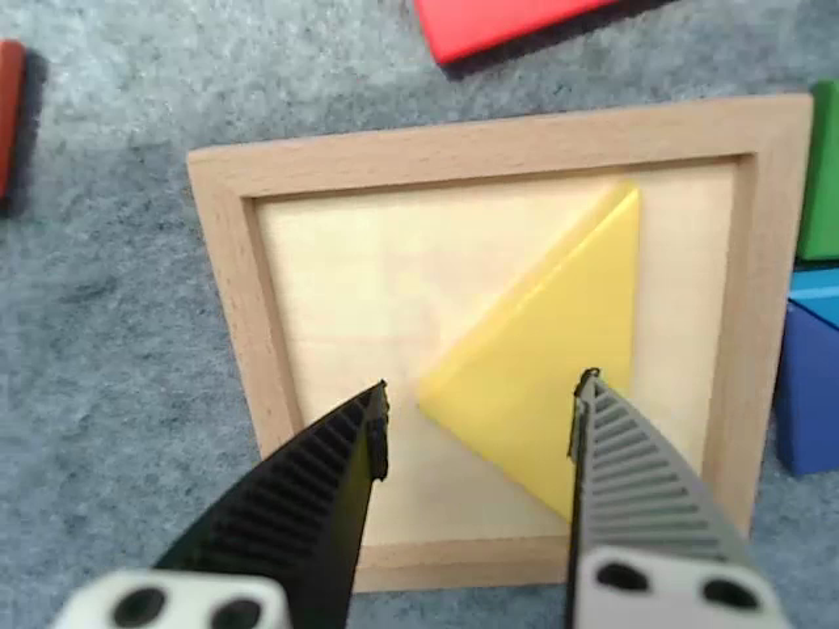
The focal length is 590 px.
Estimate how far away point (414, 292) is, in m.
0.134
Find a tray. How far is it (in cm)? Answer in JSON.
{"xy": [224, 290], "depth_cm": 13.1}
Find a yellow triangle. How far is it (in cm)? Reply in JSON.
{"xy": [551, 355], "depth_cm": 13.2}
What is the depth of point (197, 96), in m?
0.121
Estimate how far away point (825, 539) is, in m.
0.164
